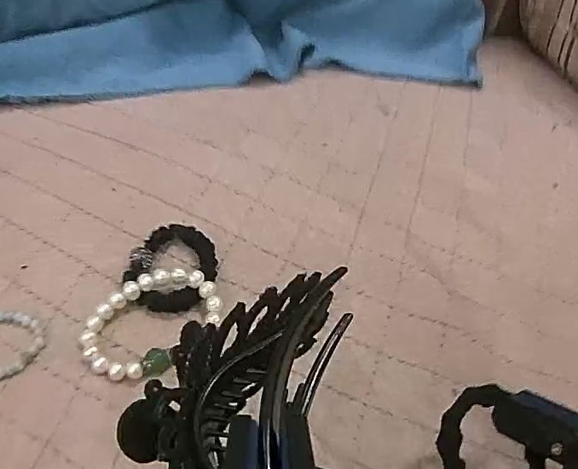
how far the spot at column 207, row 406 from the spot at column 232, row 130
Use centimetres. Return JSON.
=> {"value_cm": 30.0}
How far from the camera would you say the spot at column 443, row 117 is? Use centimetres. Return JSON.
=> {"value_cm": 47.2}
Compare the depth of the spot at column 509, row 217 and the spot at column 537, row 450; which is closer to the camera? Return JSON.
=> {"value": "spot at column 537, row 450"}
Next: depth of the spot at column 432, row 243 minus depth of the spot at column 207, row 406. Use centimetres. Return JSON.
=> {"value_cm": 22.0}
